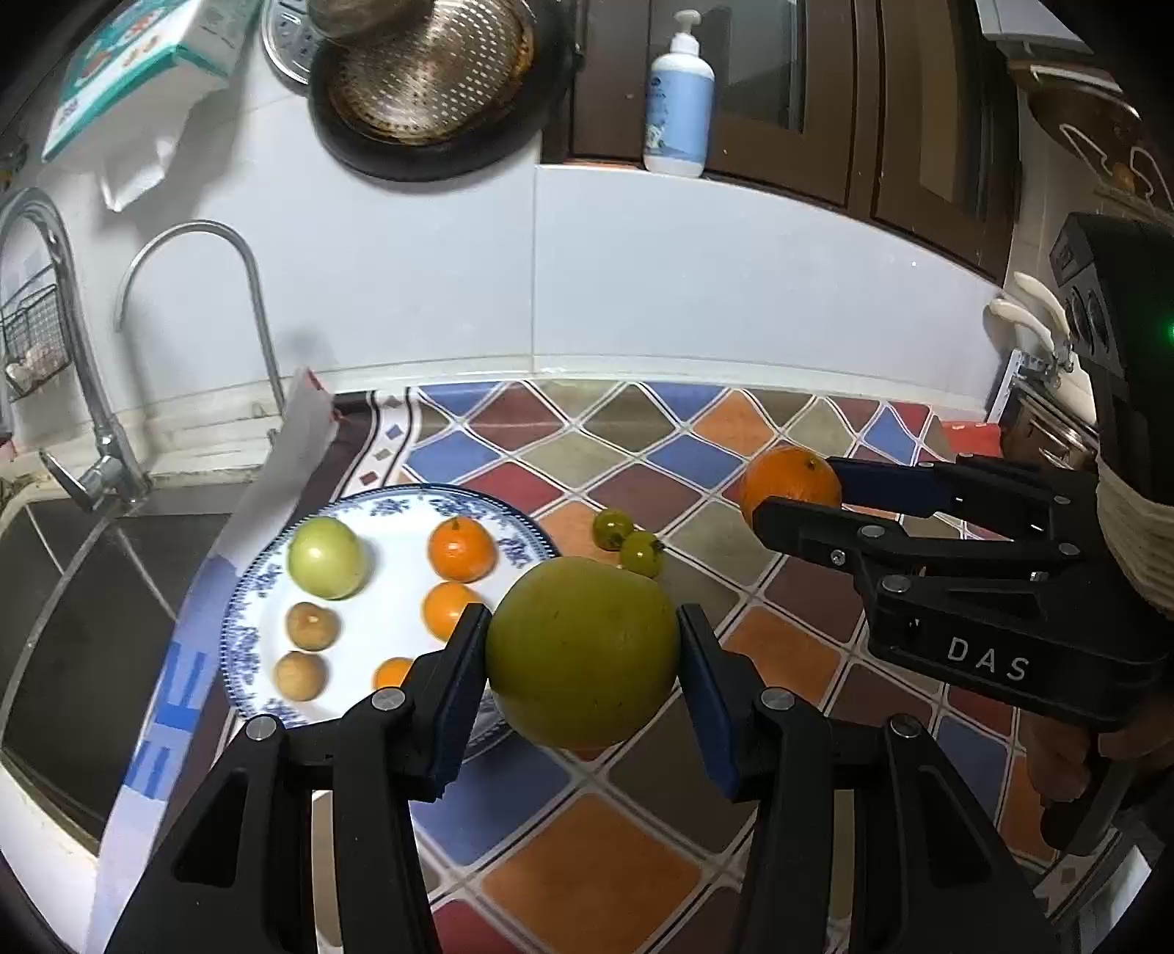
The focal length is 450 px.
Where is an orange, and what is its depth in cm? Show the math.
Position in the image: (462, 551)
Endpoints: (442, 523), (479, 578)
Apparent size = sqrt((479 - 442)**2 + (578 - 523)**2) = 66 px
Physical size ~ 3.9 cm
Distance = focal length * physical size / apparent size = 450 * 3.9 / 66 = 26.6 cm
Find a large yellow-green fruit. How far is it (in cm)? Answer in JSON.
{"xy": [585, 643], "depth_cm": 9.2}
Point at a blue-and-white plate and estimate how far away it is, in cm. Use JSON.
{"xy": [393, 521], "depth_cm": 30.2}
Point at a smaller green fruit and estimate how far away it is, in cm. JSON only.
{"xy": [642, 555], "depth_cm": 26.7}
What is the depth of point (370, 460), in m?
0.375
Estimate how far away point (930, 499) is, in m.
0.136
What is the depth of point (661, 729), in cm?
19.9
